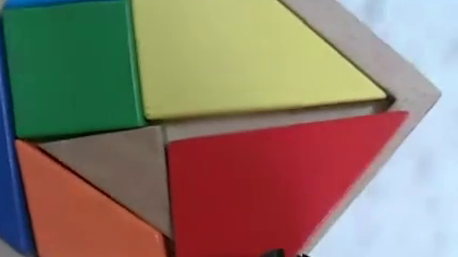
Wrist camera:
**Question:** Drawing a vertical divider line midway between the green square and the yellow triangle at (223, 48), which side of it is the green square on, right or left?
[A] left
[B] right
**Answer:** [A] left

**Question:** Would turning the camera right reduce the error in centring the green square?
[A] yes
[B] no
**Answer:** [B] no

